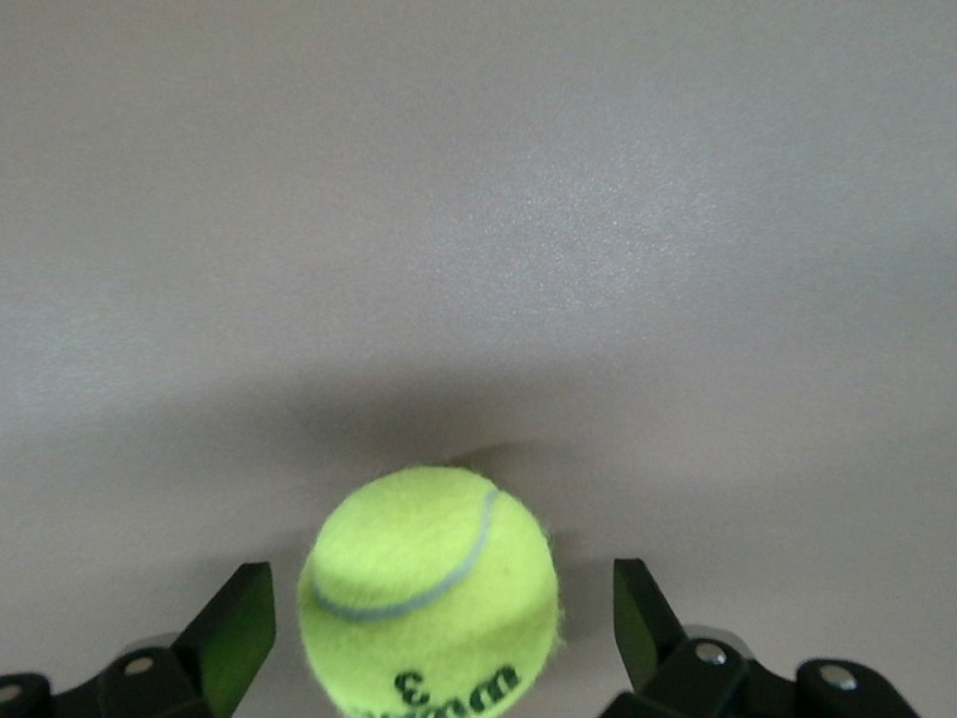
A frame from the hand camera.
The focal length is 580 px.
L/R offset to the tennis ball located at x=429, y=597 - 1 mm to the left
